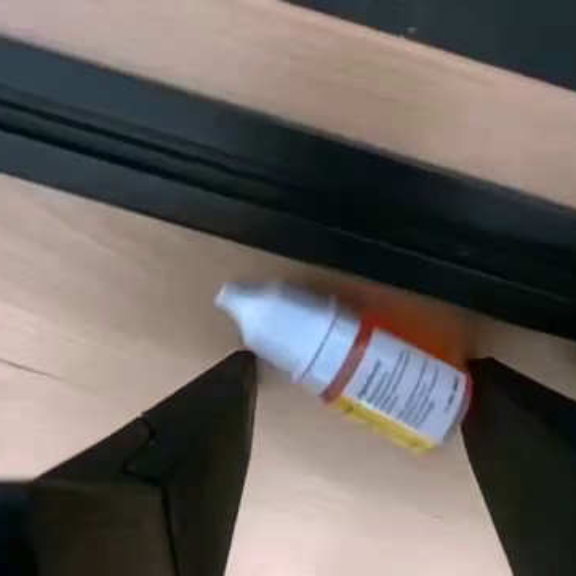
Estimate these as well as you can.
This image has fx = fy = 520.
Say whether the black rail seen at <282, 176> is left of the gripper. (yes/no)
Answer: yes
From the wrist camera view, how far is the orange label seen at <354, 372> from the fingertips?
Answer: About 1.9 centimeters.
